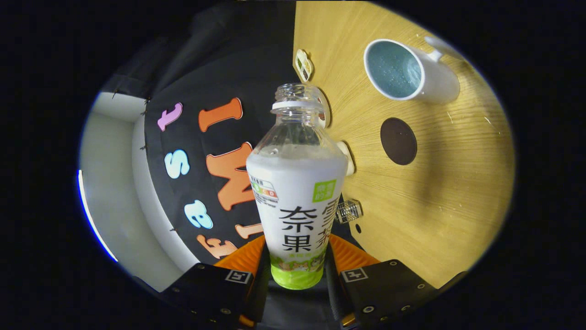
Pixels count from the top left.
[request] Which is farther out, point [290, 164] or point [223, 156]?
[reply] point [223, 156]
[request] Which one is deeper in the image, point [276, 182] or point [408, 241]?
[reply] point [408, 241]
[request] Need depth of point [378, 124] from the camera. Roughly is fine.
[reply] 0.26 meters
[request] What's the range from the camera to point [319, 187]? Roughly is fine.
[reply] 0.07 meters
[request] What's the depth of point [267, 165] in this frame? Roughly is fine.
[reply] 0.07 meters
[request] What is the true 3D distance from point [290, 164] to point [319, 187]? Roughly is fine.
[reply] 0.02 meters
